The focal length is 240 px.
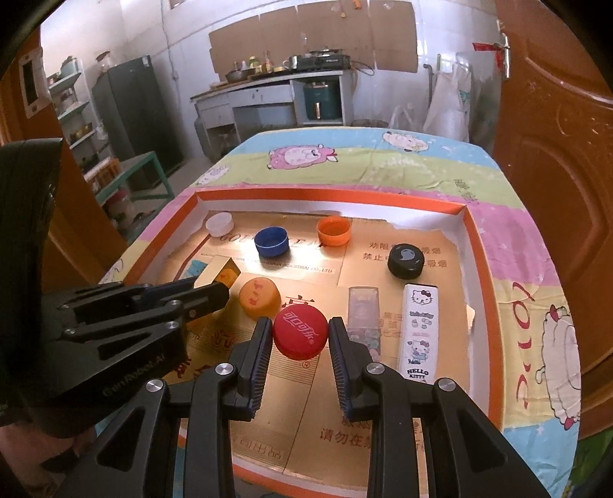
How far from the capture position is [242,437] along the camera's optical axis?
0.370ft

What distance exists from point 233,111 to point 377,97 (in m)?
1.107

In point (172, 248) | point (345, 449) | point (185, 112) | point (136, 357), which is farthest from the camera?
point (185, 112)

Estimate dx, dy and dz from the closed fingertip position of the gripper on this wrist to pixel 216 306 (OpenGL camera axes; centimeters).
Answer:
(-5.8, 0.7, -1.8)

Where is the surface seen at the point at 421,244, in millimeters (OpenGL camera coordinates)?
(106, 16, -191)

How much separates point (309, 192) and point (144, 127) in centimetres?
260.5

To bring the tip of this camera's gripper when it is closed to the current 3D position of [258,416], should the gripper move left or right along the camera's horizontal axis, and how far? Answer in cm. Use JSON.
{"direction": "left", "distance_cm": 2.9}

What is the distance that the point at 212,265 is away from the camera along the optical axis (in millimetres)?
170

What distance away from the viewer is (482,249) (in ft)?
0.463

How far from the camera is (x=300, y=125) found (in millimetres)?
1475

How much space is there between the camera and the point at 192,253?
228 millimetres

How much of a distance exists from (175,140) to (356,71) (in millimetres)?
2086

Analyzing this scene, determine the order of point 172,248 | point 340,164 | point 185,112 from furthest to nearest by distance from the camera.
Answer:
point 185,112
point 340,164
point 172,248

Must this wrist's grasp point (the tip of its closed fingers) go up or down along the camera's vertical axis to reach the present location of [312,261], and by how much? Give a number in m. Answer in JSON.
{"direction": "up", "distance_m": 0.037}

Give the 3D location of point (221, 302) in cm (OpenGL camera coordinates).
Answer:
(-5.4, -2.7, -15.2)

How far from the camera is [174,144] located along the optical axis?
2.214m

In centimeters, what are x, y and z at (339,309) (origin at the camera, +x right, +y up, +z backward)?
(2.6, -3.3, -16.1)

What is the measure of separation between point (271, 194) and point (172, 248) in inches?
4.92

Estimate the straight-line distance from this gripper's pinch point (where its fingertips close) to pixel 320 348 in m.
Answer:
0.018

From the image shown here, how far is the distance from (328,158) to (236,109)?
1611mm

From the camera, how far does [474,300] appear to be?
13.9cm

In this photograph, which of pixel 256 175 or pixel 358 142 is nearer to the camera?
pixel 256 175

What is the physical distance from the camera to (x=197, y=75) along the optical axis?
5.494ft

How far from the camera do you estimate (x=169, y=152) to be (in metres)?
2.190

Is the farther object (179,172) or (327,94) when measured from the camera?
(179,172)

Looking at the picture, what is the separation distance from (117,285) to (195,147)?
2.814 metres

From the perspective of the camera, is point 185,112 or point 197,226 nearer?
point 197,226
